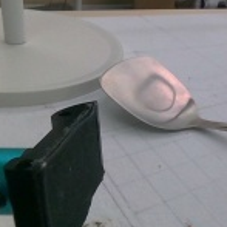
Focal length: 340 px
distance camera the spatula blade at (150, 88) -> around 287 mm
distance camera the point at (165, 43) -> around 428 mm
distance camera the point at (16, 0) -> around 332 mm
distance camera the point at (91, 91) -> around 309 mm
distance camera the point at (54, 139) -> around 81 mm
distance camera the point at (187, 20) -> around 521 mm
